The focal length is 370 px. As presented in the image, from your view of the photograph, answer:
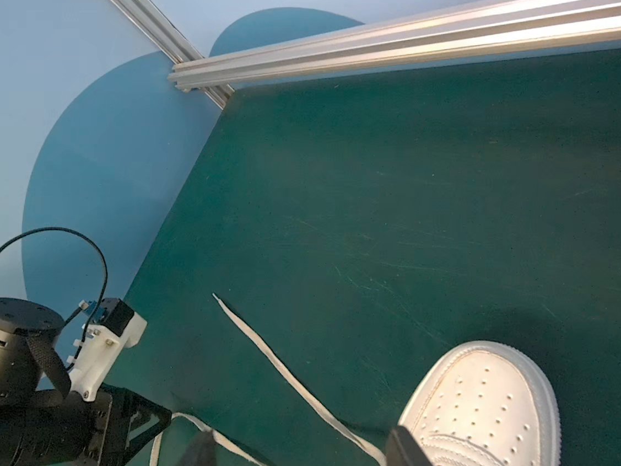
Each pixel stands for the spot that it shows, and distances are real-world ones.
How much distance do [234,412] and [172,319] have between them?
0.182 meters

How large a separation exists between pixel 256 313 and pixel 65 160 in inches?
15.89

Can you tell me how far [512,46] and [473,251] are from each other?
16.2cm

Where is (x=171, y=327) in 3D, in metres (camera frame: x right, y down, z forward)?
(-0.197, 0.125, 0.514)

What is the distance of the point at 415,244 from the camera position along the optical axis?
1.185 ft

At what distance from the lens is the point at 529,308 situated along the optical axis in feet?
0.946

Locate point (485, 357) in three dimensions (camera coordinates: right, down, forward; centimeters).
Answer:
(11.2, 7.5, 24.4)

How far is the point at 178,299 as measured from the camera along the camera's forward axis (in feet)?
1.749

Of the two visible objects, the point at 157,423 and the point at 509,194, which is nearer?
the point at 509,194

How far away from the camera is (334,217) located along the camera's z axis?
432 mm

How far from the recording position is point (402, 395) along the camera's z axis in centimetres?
31.0

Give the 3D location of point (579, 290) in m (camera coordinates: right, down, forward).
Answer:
(0.193, 0.039, 0.276)

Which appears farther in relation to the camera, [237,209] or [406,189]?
[237,209]

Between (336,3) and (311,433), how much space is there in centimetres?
43.3

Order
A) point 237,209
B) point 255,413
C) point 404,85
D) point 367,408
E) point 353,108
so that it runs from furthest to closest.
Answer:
point 237,209 → point 353,108 → point 404,85 → point 255,413 → point 367,408

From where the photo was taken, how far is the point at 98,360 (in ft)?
1.153

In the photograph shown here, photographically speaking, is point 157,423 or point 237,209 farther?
point 237,209

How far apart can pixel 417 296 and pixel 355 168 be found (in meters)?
0.170

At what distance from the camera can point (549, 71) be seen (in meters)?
0.363

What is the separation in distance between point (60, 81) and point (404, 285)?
0.574 metres

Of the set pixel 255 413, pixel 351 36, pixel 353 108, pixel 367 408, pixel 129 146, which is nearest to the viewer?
pixel 367 408

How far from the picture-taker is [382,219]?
0.394 metres

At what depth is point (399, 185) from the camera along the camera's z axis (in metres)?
0.401
